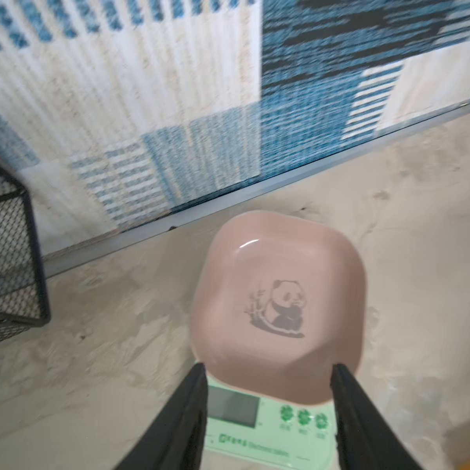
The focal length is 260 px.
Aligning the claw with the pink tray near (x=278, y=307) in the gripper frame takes 0.5 cm right and 9.4 cm down.
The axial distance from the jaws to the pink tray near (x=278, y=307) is 13.5 cm.
